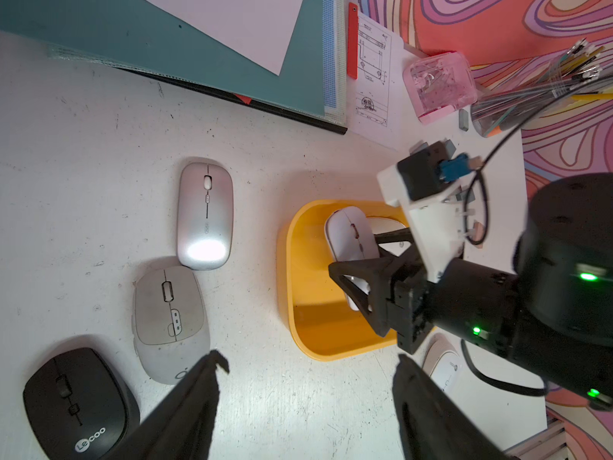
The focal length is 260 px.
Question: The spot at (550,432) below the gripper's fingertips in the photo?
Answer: Yes.

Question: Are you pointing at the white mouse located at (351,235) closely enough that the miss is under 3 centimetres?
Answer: No.

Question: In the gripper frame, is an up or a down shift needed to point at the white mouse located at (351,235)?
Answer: Down.

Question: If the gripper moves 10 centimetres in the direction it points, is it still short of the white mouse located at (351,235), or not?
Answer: Yes.

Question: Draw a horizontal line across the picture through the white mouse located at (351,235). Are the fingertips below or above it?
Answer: Below.

